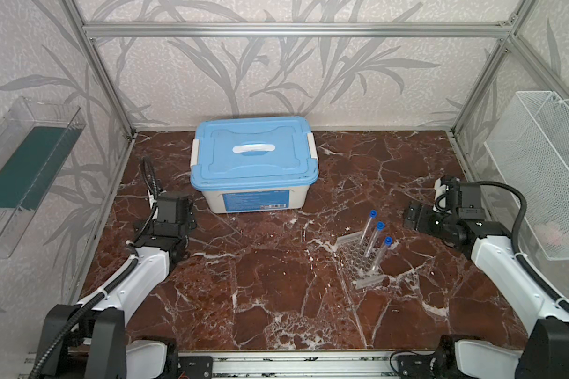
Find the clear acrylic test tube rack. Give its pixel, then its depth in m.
(366, 271), 0.901 m
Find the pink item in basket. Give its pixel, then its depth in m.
(550, 232), 0.744 m
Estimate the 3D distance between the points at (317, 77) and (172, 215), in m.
0.670
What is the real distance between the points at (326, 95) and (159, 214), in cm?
71.2
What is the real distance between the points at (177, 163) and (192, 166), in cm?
25.8
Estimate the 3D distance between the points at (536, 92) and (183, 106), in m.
1.019
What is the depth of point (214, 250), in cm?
95.2
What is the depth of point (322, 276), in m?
0.900
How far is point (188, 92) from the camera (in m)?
1.159
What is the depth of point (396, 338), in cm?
80.7
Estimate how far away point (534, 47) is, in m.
0.917
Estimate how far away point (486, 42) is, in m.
1.022
